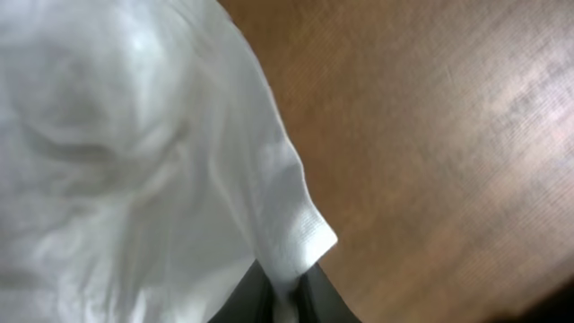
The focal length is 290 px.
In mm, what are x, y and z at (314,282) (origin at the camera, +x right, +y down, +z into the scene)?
(7, 30, 71)

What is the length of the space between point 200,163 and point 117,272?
0.124 metres

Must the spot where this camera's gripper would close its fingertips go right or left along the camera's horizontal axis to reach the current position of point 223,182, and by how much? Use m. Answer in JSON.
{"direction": "left", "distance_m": 0.042}

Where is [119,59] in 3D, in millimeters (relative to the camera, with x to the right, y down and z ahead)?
(-107, -66, 188)

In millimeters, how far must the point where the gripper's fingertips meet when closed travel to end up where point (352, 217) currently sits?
117

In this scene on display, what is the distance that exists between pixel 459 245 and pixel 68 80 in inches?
11.40

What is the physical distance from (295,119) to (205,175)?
74 millimetres

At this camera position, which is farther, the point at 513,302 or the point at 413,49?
the point at 513,302

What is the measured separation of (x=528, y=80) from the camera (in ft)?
0.550

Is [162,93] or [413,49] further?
[162,93]

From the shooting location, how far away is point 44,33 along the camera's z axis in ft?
0.614

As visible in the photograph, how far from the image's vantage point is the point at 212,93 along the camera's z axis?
189 mm

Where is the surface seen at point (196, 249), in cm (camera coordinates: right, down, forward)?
(-6.7, 6.8, 22.0)

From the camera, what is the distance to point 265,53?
7.11 inches

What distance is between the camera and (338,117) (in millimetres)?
186

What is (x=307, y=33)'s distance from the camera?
0.175 m

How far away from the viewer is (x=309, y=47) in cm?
17.7

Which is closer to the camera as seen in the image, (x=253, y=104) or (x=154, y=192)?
(x=253, y=104)

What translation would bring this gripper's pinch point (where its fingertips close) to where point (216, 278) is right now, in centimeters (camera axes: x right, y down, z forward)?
(-5.2, 5.7, 13.0)

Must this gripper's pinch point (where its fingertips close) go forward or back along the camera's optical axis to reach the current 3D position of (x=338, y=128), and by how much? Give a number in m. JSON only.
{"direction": "forward", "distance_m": 0.093}

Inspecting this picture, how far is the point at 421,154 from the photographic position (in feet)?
0.608

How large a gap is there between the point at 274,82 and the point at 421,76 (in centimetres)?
8.9

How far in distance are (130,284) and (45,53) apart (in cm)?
18.3

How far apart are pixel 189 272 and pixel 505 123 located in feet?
0.791

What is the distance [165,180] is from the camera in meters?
0.211
